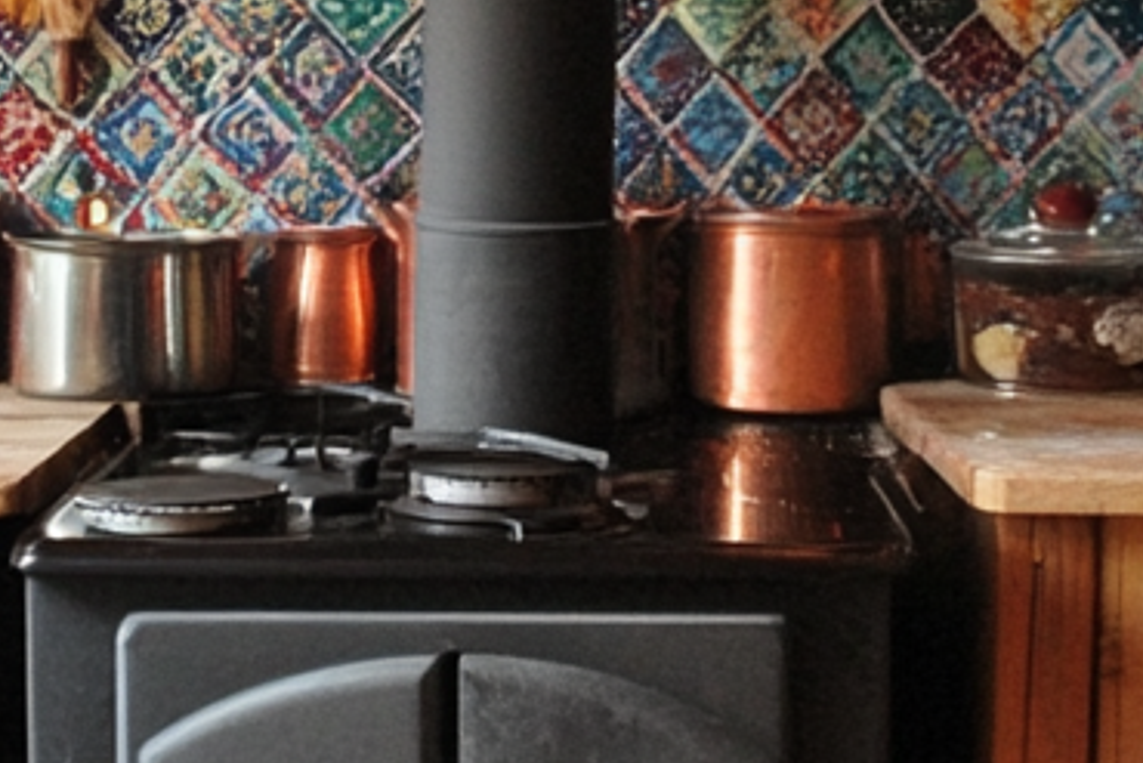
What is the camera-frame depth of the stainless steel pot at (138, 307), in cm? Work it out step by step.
Edge pixels: (10, 317), (239, 317)
Actual span across the view ≈ 23.8 cm
Span in pixels = 239 - 10 = 229 px
Focal length ≈ 3060 px
Depth = focal length × actual span / span in pixels = 3060 × 23.8 / 229 = 318.0 cm
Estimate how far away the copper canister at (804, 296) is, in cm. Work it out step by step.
Edge pixels: (804, 202), (804, 415)
Actual span across the view ≈ 22.3 cm
Span in pixels = 415 - 202 = 213 px
Depth = focal length × actual span / span in pixels = 3060 × 22.3 / 213 = 320.4 cm
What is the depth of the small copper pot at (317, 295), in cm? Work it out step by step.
Edge pixels: (324, 224), (324, 383)
Actual span across the view ≈ 17.5 cm
Span in pixels = 383 - 224 = 159 px
Depth = focal length × actual span / span in pixels = 3060 × 17.5 / 159 = 336.8 cm
